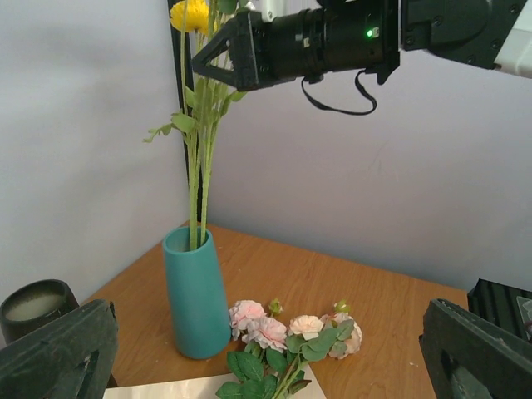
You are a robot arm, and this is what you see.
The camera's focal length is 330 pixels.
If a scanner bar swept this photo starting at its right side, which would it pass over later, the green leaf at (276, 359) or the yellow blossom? the yellow blossom
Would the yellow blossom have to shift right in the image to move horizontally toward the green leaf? yes
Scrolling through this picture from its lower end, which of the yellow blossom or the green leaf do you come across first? the green leaf
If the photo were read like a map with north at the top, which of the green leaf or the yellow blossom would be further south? the green leaf
